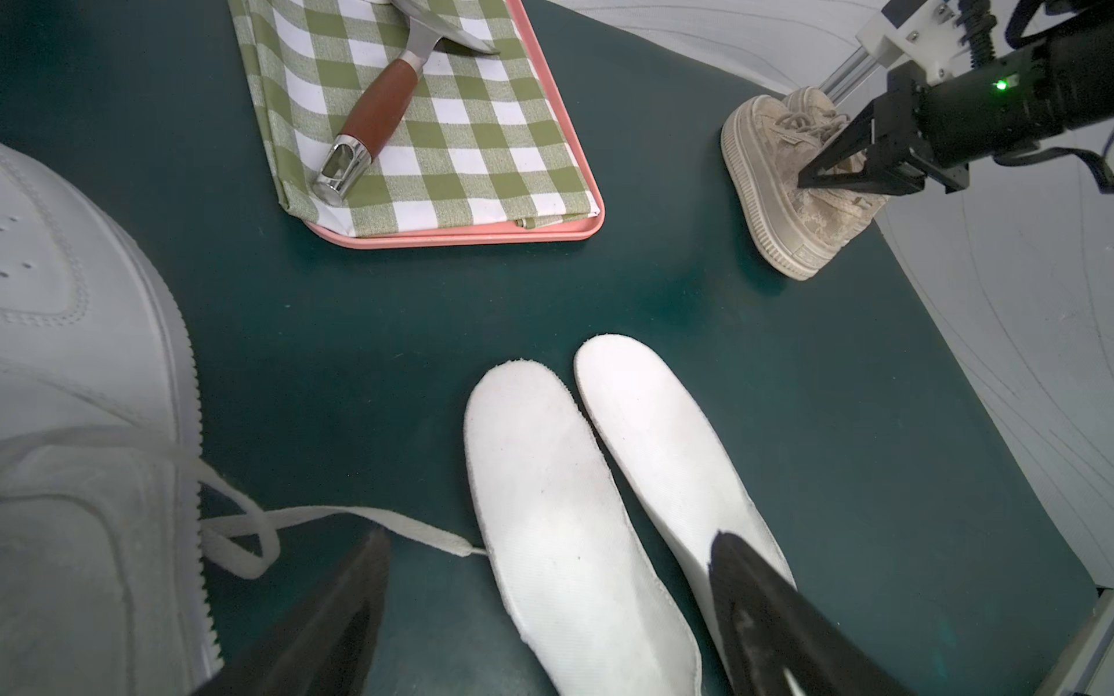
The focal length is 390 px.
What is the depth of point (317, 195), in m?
0.216
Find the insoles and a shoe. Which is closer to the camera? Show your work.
Insoles: pixel (543, 511), depth ≈ 19.7 cm
Shoe: pixel (772, 205), depth ≈ 39.8 cm
Comparison: 19.7 < 39.8
Closer to the camera: insoles
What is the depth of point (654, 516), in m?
0.225
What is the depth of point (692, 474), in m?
0.242
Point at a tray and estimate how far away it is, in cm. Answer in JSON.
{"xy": [458, 239], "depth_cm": 24.8}
